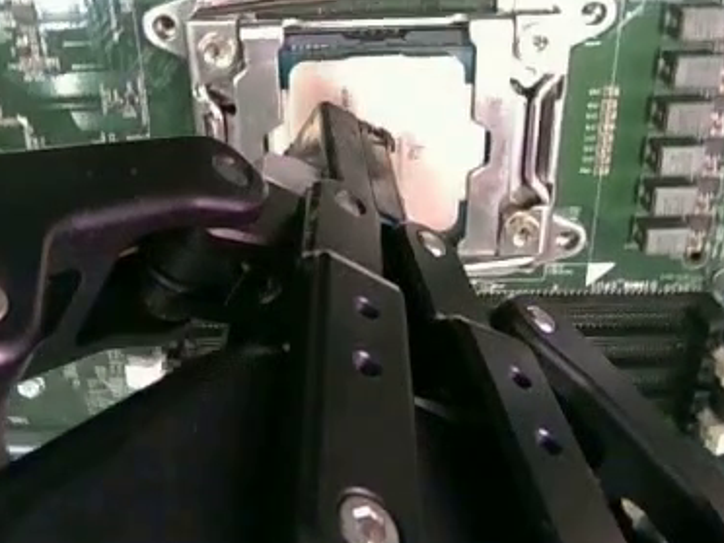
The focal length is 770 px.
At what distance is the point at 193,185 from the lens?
0.333 ft

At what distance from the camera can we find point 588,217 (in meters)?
0.195

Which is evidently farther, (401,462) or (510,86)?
(510,86)

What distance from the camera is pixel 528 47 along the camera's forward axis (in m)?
0.167

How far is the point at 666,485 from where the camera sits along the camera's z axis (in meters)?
0.101

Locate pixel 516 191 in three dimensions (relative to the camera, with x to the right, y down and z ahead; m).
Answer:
(0.036, -0.019, 0.185)

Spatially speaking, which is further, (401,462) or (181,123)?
(181,123)

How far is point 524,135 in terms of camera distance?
0.178 meters

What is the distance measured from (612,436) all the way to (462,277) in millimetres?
32

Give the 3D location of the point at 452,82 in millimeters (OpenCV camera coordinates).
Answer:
(20, -42, 169)

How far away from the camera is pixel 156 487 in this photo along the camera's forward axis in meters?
0.067

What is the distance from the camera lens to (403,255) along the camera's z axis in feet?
0.406

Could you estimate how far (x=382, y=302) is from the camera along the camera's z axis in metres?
0.098

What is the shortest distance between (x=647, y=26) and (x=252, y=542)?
14.8 cm

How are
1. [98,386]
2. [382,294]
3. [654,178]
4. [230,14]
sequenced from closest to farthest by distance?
[382,294] < [230,14] < [654,178] < [98,386]

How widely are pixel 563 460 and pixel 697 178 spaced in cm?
12.5

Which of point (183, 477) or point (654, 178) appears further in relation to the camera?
point (654, 178)

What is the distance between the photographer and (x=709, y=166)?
7.40 inches

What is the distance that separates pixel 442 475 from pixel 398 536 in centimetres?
2.1

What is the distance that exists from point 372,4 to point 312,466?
0.122 m

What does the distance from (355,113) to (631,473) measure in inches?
3.84

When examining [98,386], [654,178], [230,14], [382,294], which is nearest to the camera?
[382,294]

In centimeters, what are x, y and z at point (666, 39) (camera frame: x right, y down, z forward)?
(6.7, -5.1, 17.2)
